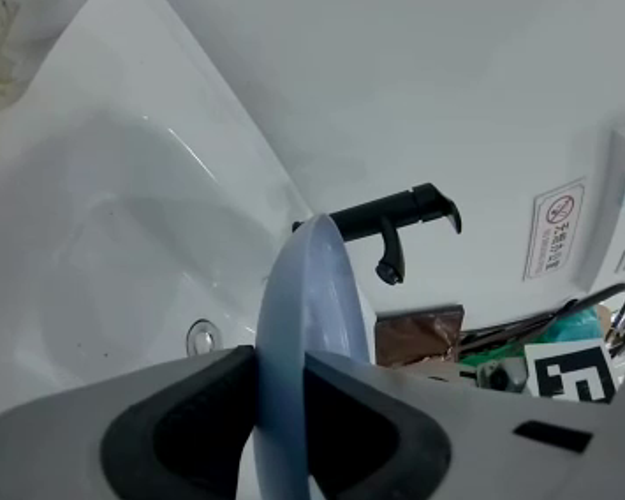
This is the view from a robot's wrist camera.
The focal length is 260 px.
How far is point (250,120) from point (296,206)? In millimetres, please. 130
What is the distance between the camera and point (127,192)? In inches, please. 8.3
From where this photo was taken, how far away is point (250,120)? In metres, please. 0.284
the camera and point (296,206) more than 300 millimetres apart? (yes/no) Yes
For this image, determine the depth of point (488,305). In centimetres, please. 62.0
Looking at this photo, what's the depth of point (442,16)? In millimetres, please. 224
